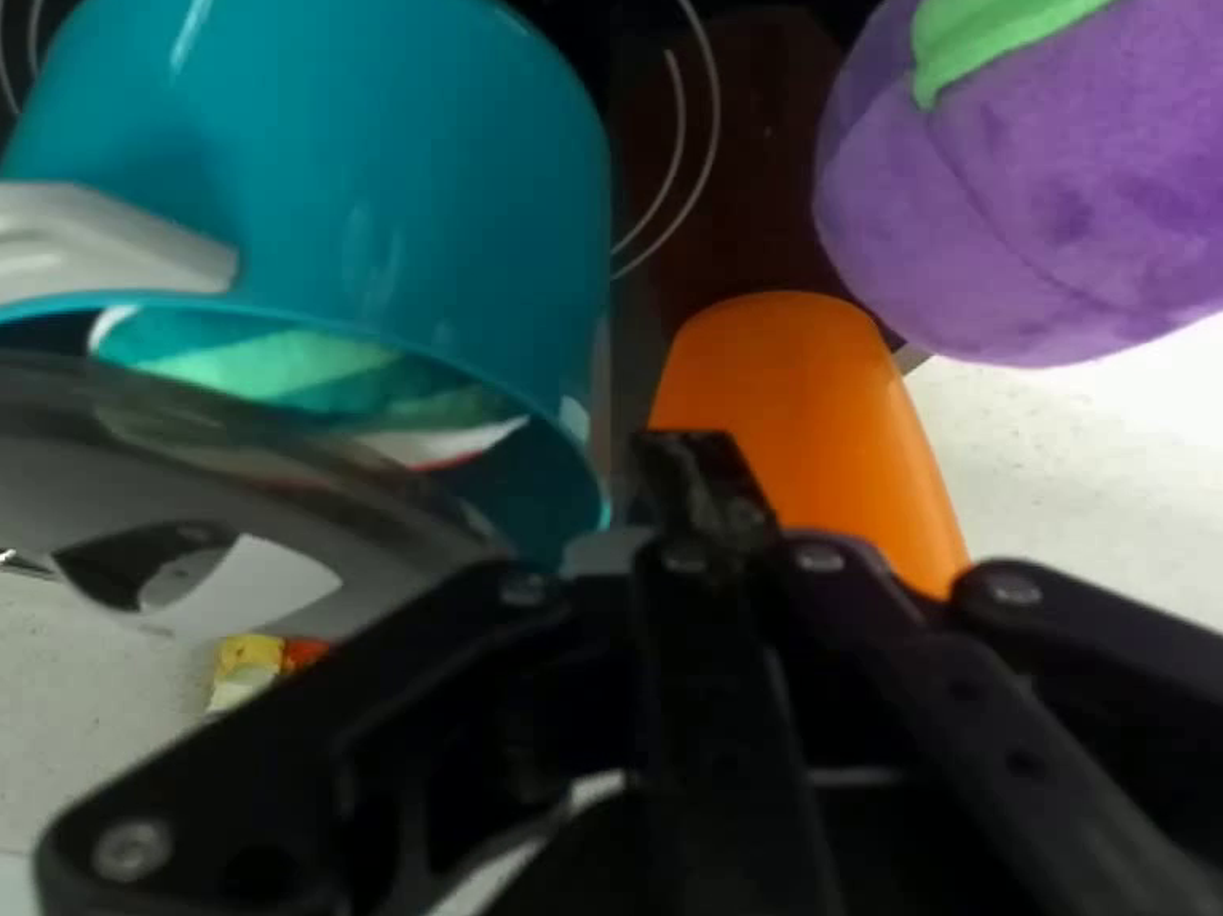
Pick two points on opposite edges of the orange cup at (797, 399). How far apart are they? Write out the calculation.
Actual span ~ 7.2 cm
Edges: (688, 319), (956, 517)
Span in pixels = sqrt((956 - 688)**2 + (517 - 319)**2) = 333 px
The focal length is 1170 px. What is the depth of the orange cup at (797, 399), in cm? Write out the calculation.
Depth = focal length * actual span / span in pixels = 1170 * 7.2 / 333 = 25.3 cm
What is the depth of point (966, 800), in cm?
8.5
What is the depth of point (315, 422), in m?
0.15
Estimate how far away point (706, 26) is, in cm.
20.3
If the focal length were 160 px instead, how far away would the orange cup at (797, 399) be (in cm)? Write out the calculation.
Depth = focal length * actual span / span in pixels = 160 * 7.2 / 333 = 3.5 cm
